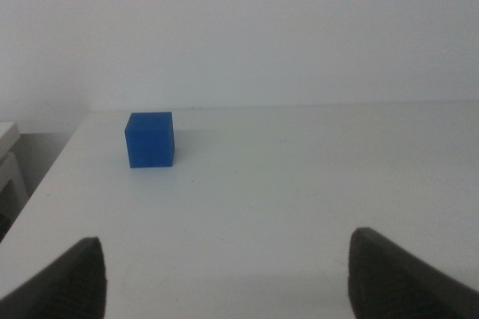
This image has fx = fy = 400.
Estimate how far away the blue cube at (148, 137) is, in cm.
51.9
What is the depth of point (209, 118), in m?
0.624
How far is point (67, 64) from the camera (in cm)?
62.4
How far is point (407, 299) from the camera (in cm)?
8.6
